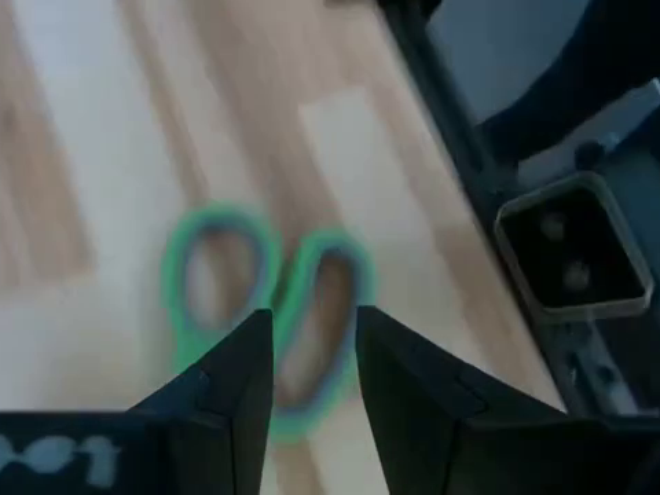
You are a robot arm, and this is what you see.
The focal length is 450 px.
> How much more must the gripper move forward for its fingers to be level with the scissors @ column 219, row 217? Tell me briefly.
The axial distance from the jaws to the scissors @ column 219, row 217 is 4.8 cm.
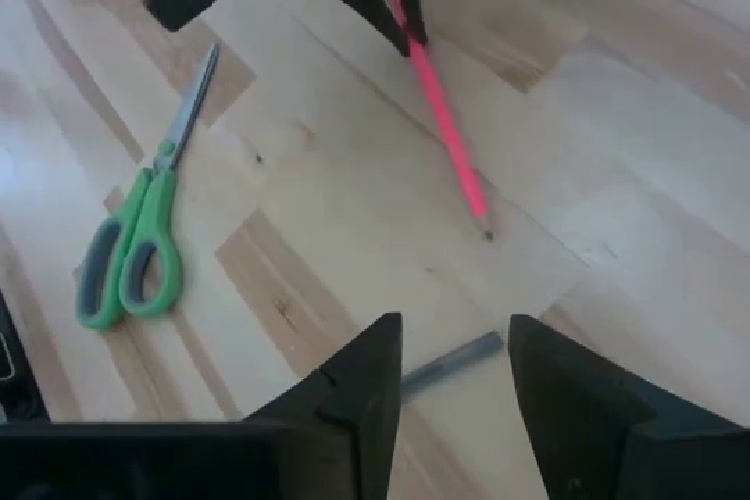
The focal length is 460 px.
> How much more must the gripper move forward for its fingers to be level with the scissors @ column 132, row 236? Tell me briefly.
The axial distance from the jaws to the scissors @ column 132, row 236 is 16.4 cm.
